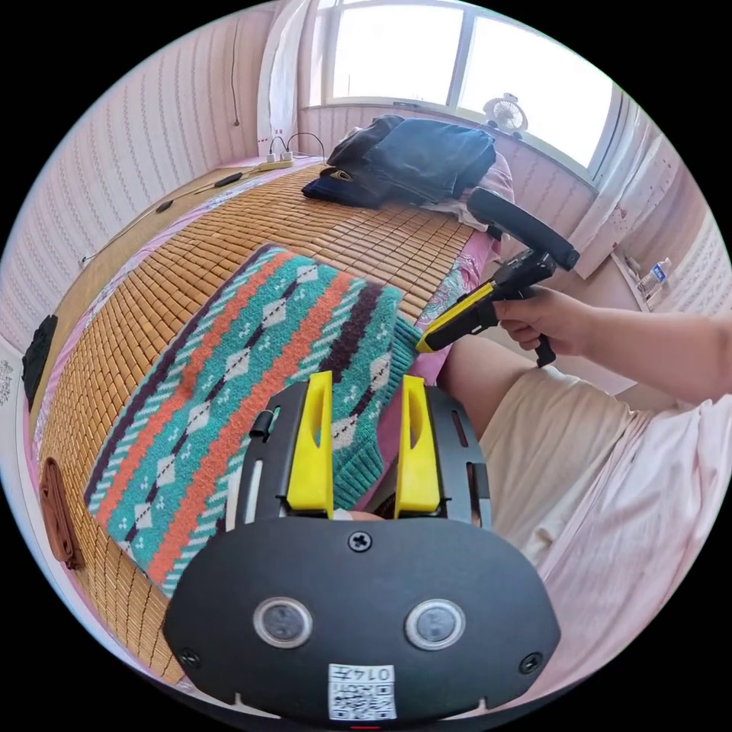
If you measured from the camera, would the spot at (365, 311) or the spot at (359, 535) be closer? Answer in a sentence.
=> The spot at (359, 535) is closer to the camera.
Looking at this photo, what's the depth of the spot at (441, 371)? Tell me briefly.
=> Roughly 33.8 cm.
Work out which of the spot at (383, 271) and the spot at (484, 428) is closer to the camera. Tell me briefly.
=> The spot at (484, 428), by the look of it.
